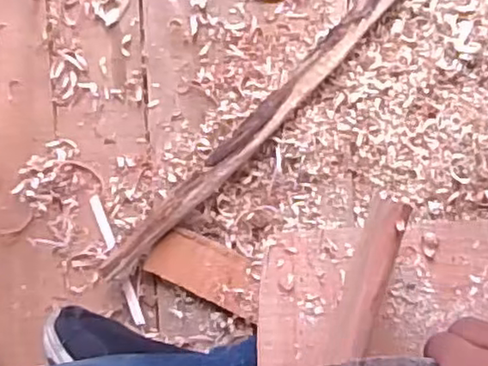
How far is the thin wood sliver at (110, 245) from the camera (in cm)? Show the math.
Opposite edges: (92, 195), (141, 327)
Real size ≈ 12.5 cm
Apparent size = √((141 − 92)² + (327 − 195)²) = 141 px
Focal length ≈ 650 px
Distance from the camera = focal length × real size ÷ apparent size = 650 × 12.5 ÷ 141 = 57.6 cm
